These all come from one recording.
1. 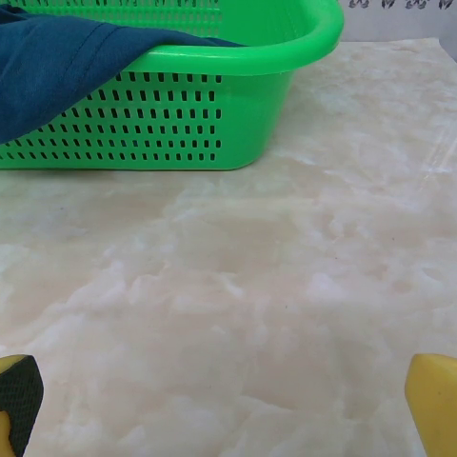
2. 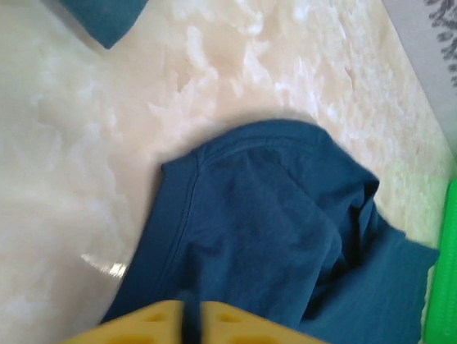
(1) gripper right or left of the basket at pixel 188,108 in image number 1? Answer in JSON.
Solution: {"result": "right"}
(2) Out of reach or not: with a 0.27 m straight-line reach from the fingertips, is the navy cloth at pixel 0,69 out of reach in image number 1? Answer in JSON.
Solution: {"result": false}
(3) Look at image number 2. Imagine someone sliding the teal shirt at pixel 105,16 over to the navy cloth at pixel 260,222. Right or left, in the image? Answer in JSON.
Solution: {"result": "right"}
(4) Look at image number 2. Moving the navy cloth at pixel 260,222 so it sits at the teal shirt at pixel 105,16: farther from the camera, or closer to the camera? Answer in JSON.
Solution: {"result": "closer"}
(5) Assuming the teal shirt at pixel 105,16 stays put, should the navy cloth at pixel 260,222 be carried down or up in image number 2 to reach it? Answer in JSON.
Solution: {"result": "up"}
